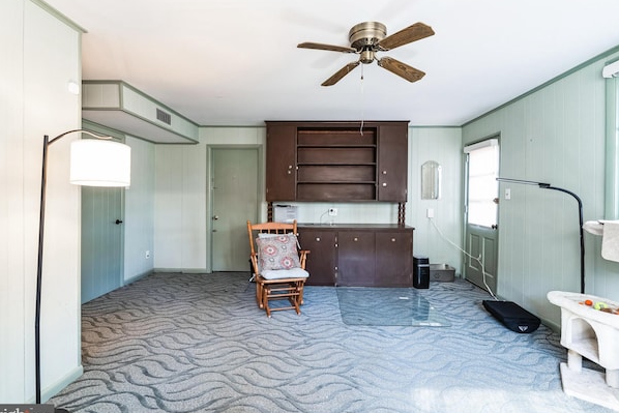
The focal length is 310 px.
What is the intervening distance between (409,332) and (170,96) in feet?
11.8

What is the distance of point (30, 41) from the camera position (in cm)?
183

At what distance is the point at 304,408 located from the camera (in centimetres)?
189

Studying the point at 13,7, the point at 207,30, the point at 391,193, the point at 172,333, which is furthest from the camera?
the point at 391,193

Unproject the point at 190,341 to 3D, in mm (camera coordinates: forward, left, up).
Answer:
(2759, 1034, -1178)

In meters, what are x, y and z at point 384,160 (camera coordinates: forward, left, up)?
(4.62, -1.11, 0.67)

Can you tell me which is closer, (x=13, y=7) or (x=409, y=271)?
(x=13, y=7)

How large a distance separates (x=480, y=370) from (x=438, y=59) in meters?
2.45

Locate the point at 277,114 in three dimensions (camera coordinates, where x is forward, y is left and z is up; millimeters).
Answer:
(4323, 430, 1268)

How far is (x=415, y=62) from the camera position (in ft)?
8.70

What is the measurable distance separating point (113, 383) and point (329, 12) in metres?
2.81

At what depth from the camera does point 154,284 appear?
14.8ft

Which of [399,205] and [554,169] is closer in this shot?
[554,169]

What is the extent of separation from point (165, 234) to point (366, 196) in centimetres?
333

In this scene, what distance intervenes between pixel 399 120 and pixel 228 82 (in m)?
2.56

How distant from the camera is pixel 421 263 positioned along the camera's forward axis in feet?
14.3

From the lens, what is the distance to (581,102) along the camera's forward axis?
2635mm

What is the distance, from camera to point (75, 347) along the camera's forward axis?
2.19 metres

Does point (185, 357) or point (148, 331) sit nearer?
point (185, 357)

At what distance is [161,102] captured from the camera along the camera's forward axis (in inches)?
153

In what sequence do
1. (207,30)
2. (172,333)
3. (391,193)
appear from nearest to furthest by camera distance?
1. (207,30)
2. (172,333)
3. (391,193)

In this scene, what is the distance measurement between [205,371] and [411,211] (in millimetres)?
3804

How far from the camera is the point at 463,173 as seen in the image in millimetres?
4900
